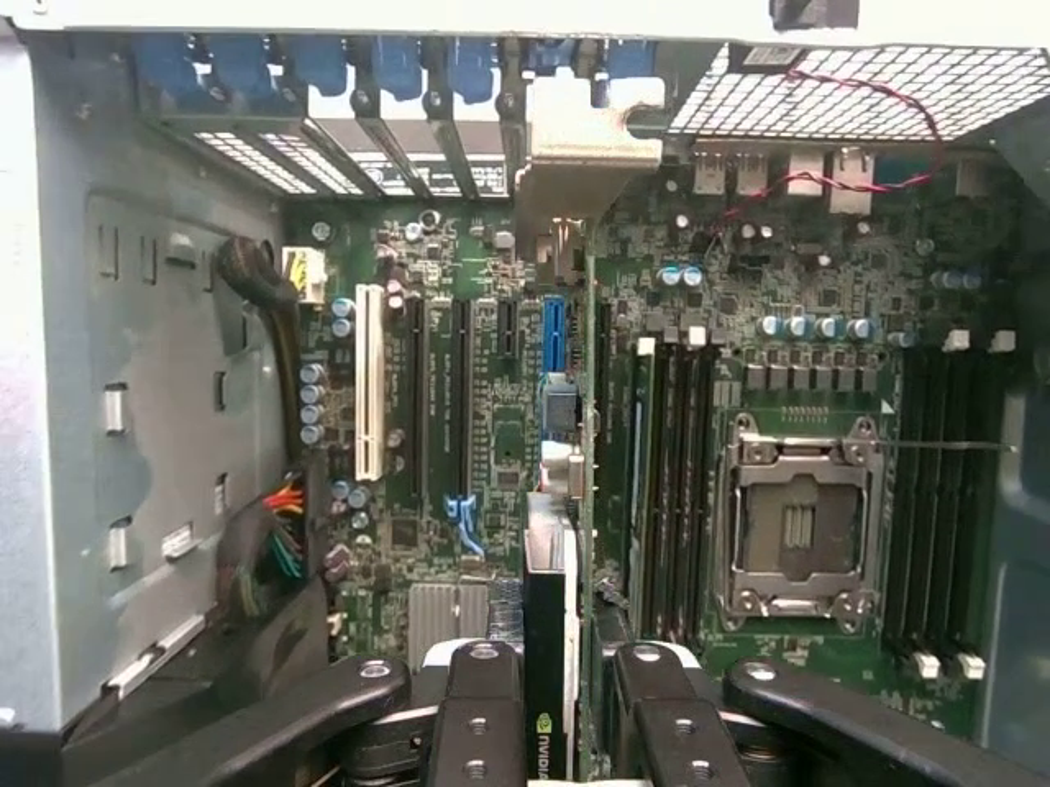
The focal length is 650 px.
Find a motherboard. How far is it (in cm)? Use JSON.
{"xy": [799, 361], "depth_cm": 29.1}
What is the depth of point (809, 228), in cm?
28.6
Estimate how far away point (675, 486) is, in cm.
29.3
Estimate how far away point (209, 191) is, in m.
0.223
